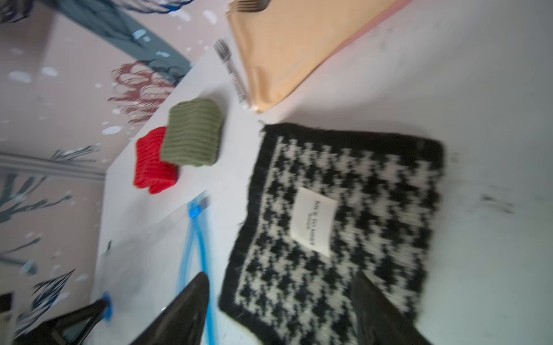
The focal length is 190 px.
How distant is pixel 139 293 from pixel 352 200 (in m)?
0.50

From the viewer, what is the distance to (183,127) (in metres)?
0.34

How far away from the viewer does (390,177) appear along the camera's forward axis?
14.4cm

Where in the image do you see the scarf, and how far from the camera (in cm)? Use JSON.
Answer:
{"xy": [344, 209], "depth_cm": 15.9}

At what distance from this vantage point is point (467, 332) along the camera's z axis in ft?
0.45

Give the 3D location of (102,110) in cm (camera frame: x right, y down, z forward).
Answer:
(-49.8, -16.1, 55.4)

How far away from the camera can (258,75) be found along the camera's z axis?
28.4cm

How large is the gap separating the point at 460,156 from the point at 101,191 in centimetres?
105.7

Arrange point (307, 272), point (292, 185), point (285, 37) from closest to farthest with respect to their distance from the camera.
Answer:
point (307, 272) → point (292, 185) → point (285, 37)

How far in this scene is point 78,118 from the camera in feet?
1.84

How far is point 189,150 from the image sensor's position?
1.021 feet

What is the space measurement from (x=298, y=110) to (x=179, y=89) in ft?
1.21

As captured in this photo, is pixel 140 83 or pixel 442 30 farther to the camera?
pixel 140 83

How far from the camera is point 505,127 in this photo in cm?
14.2

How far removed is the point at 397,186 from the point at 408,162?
0.060ft

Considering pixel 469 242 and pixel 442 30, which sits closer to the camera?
pixel 469 242

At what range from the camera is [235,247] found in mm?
215

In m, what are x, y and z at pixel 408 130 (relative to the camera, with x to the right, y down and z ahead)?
(0.121, -0.034, 0.178)
